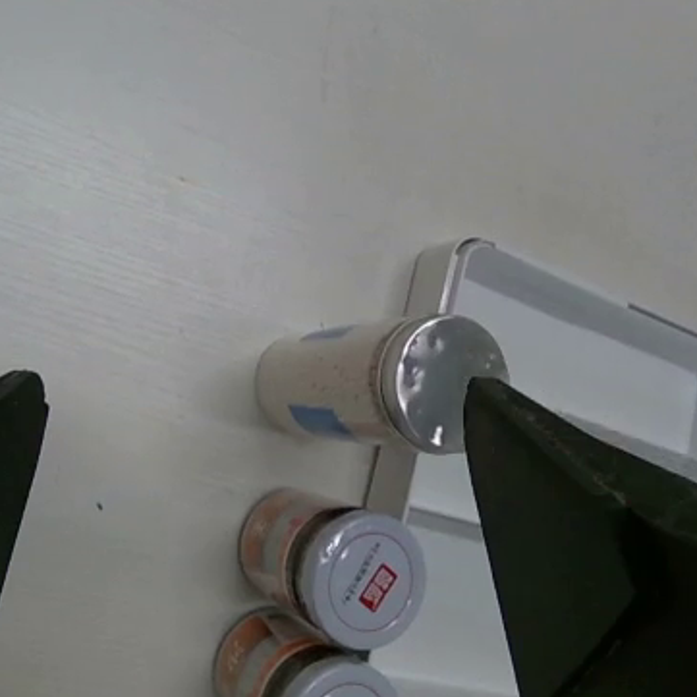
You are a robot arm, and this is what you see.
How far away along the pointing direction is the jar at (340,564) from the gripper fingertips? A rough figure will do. about 2 in
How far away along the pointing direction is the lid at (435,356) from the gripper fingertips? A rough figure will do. about 4 in
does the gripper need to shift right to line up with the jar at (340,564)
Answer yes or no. yes
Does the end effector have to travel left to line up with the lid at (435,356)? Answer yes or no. no
